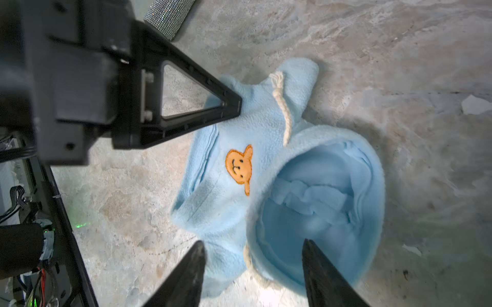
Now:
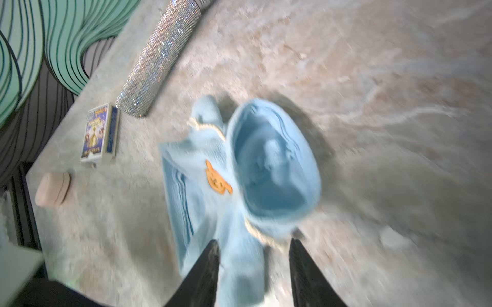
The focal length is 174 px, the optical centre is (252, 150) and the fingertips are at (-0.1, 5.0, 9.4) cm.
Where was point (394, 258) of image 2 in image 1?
[478, 123]
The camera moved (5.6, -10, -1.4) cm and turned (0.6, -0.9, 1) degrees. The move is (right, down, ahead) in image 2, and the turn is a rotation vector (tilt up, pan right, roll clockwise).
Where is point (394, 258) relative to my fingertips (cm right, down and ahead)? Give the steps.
Same point in image 1: (478, 123)
Lens distortion: small
Without the rotation = (478, 123) rotated by (-0.6, 0.9, -1) degrees = (485, 120)
Disparity in y = 120 - 258 = -138 px
Pixels from centre = 120 - 150 = -30 px
Depth = (focal length * move down - pixels from centre * move ahead) / disparity = (174 * (-10) - (-30) * (-1.4)) / (-138) = (-1740 - 42) / (-138) = -1782 / (-138) = 12.9 cm
Right of the camera ~ 10.5 cm
Down from the camera ~ 7.5 cm
From the fingertips = (right, down, depth) - fingertips = (10.5, 7.5, 12.9) - (-0.1, 5.0, 9.4) = (10.6, 2.5, 3.5) cm
If I closed now, would that point be between the fingertips? no
